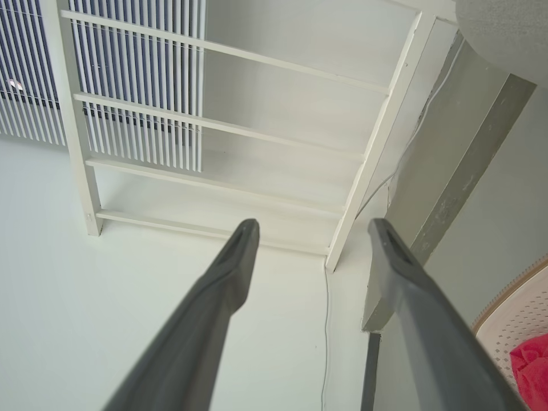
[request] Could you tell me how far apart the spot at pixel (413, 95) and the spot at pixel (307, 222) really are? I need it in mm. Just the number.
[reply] 576
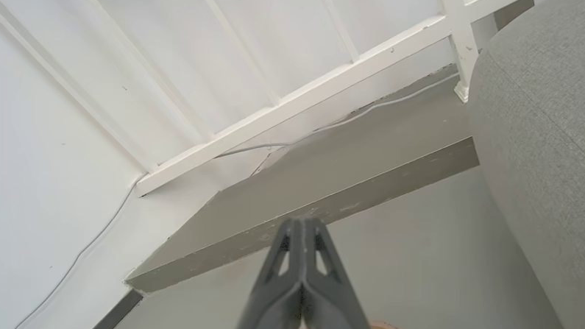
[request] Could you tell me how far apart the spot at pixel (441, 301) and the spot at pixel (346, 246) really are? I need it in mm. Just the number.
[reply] 232
